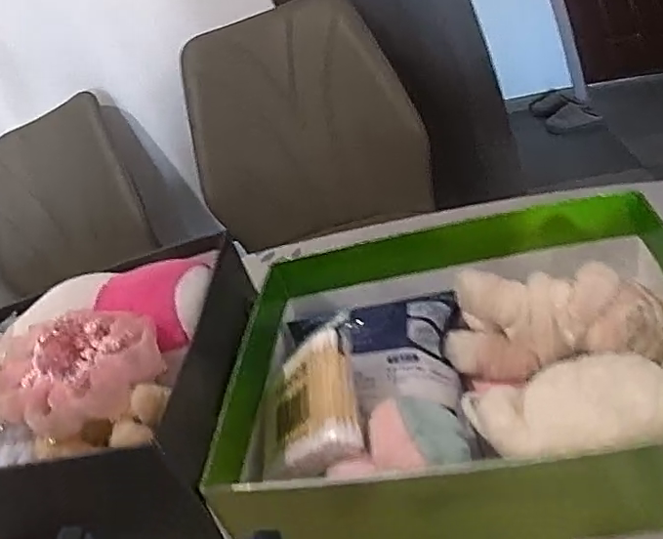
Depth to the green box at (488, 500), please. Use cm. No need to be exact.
24 cm
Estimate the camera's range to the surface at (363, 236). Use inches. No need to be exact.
23 in
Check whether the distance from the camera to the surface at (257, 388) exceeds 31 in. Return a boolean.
false
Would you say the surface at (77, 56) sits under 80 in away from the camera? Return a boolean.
true
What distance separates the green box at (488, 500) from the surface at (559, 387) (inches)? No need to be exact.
3 in
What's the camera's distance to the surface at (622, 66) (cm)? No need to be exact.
264 cm
